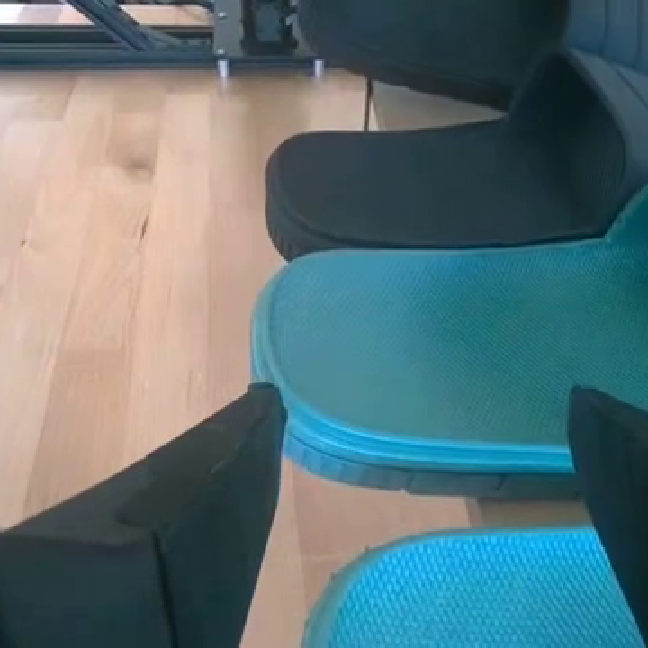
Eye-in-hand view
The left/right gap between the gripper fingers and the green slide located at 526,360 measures 3cm right.
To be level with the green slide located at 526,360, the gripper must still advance 7cm.
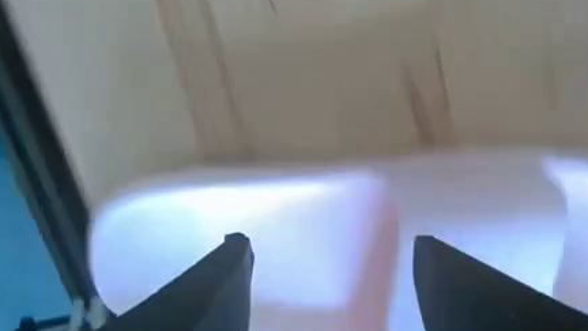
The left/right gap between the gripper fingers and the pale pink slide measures 2cm right.
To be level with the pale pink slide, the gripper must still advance 6cm.
